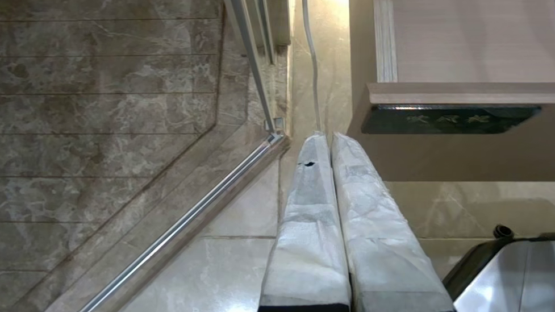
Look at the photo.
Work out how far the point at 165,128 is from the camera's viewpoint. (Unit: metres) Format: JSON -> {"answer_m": 0.603}
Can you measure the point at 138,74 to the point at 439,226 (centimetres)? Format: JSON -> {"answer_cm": 54.4}
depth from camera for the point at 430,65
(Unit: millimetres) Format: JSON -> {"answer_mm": 380}
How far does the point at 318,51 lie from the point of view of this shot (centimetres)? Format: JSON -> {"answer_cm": 64.0}
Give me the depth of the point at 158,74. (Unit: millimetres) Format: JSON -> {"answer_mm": 630}
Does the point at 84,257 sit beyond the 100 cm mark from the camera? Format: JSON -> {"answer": false}
